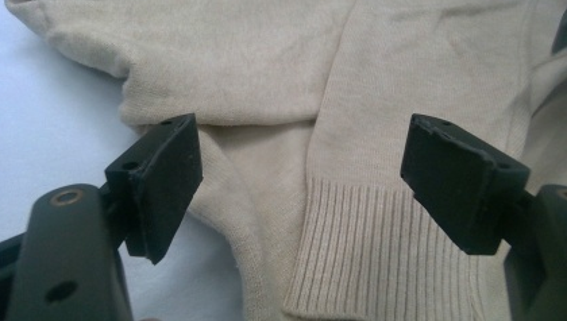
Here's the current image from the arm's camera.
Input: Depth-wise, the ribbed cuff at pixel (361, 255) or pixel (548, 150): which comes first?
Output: Closer: the ribbed cuff at pixel (361, 255)
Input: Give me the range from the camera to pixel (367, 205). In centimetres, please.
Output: I'd say 14.5 cm.
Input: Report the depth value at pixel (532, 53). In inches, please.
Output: Pixel (532, 53) sits about 8.7 in away.
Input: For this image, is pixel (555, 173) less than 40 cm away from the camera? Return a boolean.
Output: True
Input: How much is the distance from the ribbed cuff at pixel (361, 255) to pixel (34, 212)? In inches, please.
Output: That's roughly 4.7 in.
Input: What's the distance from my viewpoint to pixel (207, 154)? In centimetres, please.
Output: Depth: 12.4 cm.
